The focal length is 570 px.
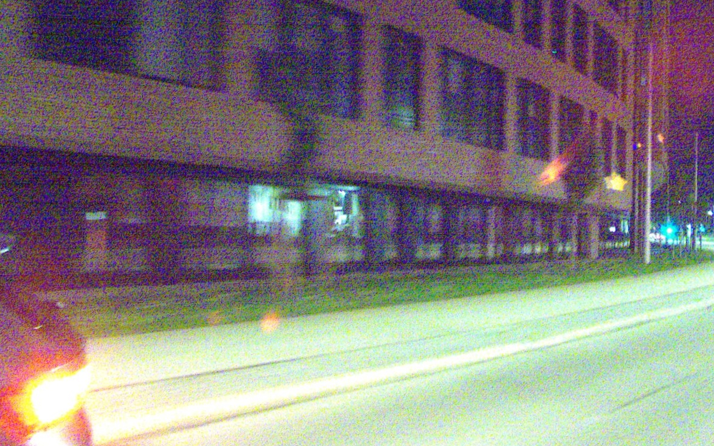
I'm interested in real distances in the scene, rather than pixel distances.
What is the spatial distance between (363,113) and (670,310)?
354 inches

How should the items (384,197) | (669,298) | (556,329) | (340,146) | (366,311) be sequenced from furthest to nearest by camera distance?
(384,197) → (340,146) → (669,298) → (366,311) → (556,329)

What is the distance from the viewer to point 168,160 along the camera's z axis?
46.4ft

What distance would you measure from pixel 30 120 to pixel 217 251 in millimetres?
11285

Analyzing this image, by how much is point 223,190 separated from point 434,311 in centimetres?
907

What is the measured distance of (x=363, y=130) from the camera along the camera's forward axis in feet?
52.0

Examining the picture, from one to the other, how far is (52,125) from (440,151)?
10935mm

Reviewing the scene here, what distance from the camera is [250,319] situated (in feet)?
30.9

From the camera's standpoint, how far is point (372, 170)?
1606 centimetres

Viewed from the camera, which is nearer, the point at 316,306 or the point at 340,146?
the point at 316,306

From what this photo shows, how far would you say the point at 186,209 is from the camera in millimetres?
16139

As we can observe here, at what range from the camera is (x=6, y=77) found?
10505 mm

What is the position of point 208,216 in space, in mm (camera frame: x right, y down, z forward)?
(-4263, -187, 16575)

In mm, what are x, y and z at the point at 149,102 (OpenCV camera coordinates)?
(-4309, -2395, 12086)

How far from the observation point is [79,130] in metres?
11.3

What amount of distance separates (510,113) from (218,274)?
39.3ft

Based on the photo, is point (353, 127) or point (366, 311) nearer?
point (366, 311)

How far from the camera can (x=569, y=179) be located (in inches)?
768

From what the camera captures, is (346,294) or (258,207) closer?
(346,294)

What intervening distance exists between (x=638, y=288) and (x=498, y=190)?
27.1ft

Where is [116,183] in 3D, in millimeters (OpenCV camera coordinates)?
(-6189, -971, 14973)

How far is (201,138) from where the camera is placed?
12.8 metres

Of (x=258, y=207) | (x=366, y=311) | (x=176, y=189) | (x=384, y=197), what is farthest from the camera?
(x=384, y=197)
